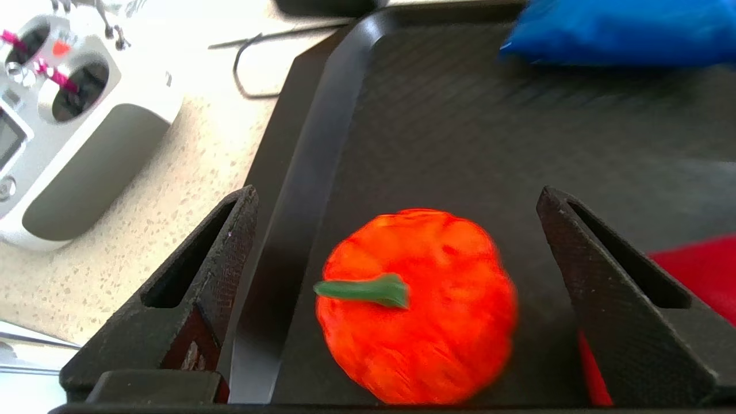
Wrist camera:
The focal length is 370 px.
**Question:** Pick the farther one: the spot at pixel x=517, y=339 or the white remote controller at x=63, y=115. Answer in a sentence.
**Answer:** I think the white remote controller at x=63, y=115.

**Question:** Say how far the spot at pixel x=137, y=184 is from the black tray at x=460, y=126. Tell me briefly.
**Answer:** ~233 millimetres

**Question:** Answer this for the image: the black tray at x=460, y=126 closer to the camera than the spot at pixel x=440, y=218?
**Answer:** no

**Question:** Given the spot at pixel x=137, y=184 and the spot at pixel x=468, y=276, return the one closer to the camera. Answer in a sentence.
**Answer:** It looks like the spot at pixel x=468, y=276 is nearer.

**Question:** The spot at pixel x=382, y=89 vs the spot at pixel x=571, y=338: is the first one nearer the camera?
**Answer:** no

**Question:** Is the spot at pixel x=238, y=48 less than 200 millimetres from the camera?
**Answer:** no

**Question:** How far is the spot at pixel x=517, y=339 to the white remote controller at x=63, y=115? Tell me briefly.
**Answer:** 307 millimetres

